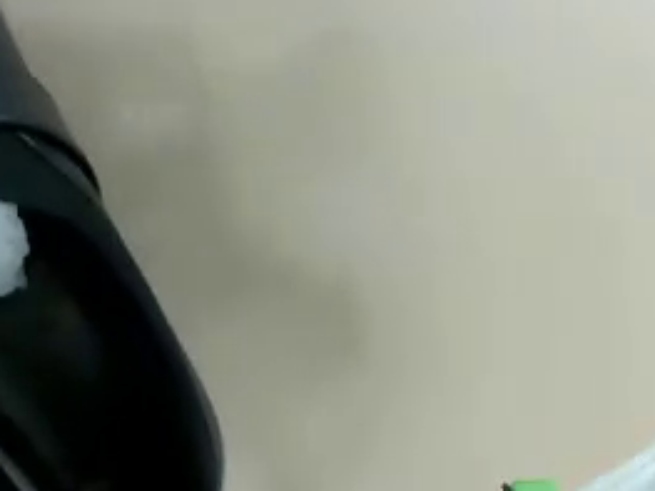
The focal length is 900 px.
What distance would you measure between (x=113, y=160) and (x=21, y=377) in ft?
0.35

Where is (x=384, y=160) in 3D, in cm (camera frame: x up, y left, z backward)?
(3.0, -2.1, -31.9)

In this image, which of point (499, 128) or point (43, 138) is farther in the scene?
point (499, 128)

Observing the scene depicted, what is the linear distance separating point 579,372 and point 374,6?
169 mm

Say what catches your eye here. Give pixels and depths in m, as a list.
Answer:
- tabletop (559, 36): 0.343 m

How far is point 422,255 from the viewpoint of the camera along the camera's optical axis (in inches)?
12.91

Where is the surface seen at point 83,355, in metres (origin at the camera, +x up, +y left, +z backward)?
(-0.024, 0.054, -0.195)

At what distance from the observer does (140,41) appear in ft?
0.93

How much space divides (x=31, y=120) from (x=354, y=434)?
7.09 inches

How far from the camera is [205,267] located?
297mm

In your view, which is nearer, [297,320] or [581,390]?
[297,320]

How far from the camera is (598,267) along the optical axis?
0.36 metres

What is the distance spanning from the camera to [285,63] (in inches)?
11.87

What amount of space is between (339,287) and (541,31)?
12.8cm

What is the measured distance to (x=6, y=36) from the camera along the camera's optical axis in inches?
8.51

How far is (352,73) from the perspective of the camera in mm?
311

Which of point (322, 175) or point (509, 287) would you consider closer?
point (322, 175)

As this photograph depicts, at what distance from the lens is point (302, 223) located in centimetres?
30.9
